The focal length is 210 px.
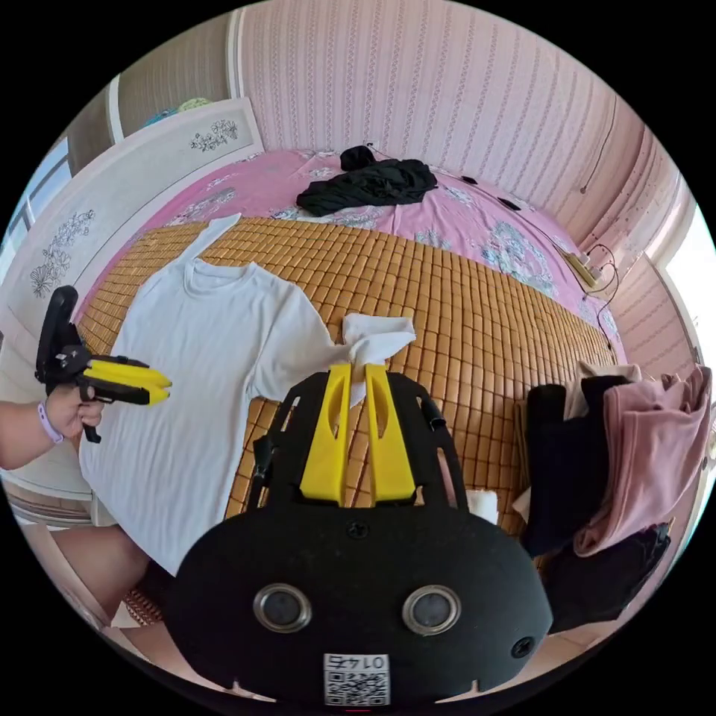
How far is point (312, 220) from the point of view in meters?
0.48

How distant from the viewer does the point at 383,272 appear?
399 mm

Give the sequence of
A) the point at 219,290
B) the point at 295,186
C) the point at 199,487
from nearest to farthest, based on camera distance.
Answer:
the point at 199,487
the point at 219,290
the point at 295,186

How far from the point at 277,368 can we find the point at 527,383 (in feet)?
1.46

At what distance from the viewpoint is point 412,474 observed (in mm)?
62

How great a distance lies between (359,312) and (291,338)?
124mm

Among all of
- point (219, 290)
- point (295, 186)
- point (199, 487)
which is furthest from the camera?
point (295, 186)

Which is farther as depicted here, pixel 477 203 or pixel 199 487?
pixel 477 203

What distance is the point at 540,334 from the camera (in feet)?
1.20

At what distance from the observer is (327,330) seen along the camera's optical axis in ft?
1.12

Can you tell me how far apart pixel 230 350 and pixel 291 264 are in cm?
22.2

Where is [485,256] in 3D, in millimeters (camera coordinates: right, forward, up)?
(349, 463, 298)

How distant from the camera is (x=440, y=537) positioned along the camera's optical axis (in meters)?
0.04

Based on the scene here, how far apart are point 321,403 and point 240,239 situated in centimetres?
57.5

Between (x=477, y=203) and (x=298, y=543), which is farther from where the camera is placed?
(x=477, y=203)

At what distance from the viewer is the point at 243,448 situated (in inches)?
10.23

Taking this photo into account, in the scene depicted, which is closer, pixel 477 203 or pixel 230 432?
pixel 230 432

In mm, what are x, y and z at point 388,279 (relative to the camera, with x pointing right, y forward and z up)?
(61, 393, 173)

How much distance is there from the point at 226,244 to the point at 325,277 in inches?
12.76

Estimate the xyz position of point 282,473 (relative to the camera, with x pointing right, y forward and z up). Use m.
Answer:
(-0.025, 0.062, -0.036)

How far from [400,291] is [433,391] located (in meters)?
0.20

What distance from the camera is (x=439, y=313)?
0.37m

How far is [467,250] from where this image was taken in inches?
18.30
